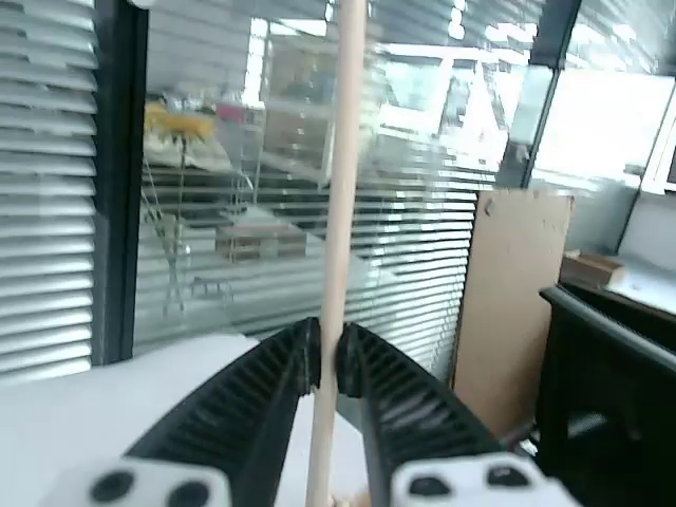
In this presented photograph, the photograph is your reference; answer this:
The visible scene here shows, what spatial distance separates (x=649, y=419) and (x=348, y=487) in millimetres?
343

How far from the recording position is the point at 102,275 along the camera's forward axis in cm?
57.7

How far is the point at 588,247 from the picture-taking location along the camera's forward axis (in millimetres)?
1591

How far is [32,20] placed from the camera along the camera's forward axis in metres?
0.470

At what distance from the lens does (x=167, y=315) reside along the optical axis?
26.85 inches

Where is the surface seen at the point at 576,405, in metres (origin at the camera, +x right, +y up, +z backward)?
(0.303, -0.200, -0.634)

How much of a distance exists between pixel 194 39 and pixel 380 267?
0.544 metres

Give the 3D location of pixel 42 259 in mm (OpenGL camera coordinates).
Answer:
(-345, -6, -540)

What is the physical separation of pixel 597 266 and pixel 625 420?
0.980m

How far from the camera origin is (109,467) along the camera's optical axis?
76mm

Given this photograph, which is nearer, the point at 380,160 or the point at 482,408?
the point at 380,160

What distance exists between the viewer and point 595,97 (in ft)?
4.256

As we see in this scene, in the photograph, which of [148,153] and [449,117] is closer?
[148,153]

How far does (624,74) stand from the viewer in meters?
1.369

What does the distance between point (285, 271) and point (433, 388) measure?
2.361 ft

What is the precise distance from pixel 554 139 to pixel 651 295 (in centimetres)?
54.6

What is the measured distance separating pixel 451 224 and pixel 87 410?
0.784 meters

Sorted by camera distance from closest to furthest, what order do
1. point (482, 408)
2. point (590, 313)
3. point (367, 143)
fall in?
point (590, 313), point (367, 143), point (482, 408)

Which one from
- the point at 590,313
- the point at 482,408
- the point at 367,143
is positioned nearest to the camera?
the point at 590,313

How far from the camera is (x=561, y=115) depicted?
3.981ft

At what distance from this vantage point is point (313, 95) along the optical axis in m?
0.727

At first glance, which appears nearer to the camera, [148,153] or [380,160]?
[148,153]

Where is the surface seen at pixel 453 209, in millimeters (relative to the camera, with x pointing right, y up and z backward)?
(235, 98, -1056)
